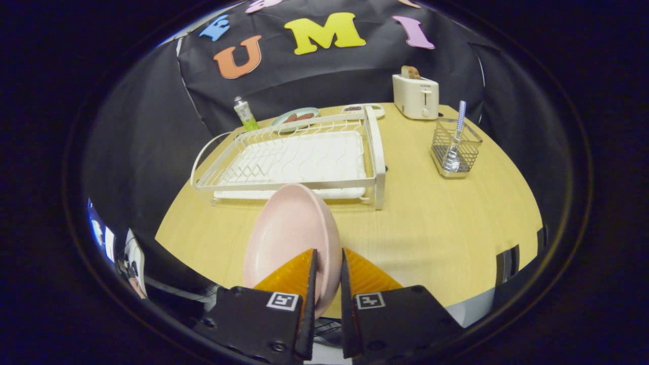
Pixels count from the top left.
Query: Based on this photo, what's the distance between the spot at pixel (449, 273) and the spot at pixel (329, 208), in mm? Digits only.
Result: 235
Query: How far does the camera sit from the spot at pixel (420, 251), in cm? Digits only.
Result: 18.8
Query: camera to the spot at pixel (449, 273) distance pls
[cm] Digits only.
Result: 14.6
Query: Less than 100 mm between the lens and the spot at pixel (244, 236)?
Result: No
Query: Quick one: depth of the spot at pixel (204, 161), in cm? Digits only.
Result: 57.5
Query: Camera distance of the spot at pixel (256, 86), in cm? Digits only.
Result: 64.7
